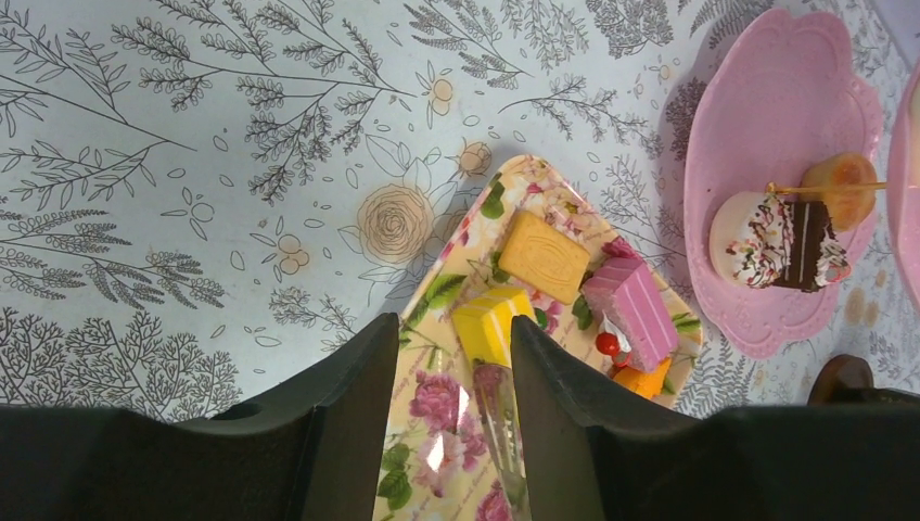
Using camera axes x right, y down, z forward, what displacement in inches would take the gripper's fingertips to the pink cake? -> (3.7, -0.2, 4.6)
